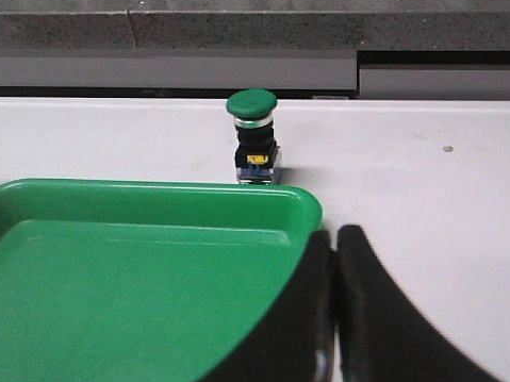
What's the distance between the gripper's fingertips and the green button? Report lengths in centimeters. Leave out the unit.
28.0
